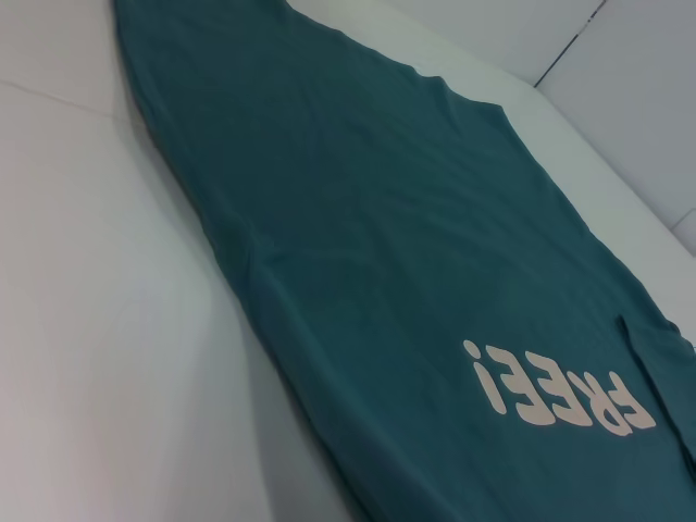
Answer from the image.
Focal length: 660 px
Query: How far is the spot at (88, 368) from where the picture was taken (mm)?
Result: ~239 mm.
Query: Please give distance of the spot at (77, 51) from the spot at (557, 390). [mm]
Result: ~358 mm.
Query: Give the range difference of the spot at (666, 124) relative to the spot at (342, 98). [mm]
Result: ~452 mm.
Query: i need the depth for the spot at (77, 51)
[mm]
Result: ~398 mm.
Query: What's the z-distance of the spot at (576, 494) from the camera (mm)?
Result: ~347 mm.
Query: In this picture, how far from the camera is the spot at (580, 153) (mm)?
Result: ~1036 mm.
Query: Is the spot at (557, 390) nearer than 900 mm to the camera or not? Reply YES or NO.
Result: YES.
